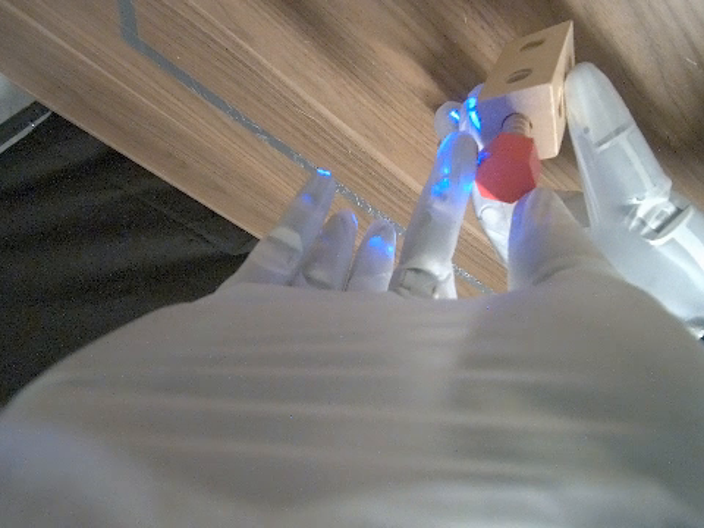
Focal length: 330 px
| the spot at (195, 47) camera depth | 345mm. |
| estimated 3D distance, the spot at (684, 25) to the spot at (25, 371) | 732mm. |
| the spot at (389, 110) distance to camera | 315mm. |
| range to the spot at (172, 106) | 427mm. |
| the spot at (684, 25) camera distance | 192mm. |
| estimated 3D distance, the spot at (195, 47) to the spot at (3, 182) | 386mm. |
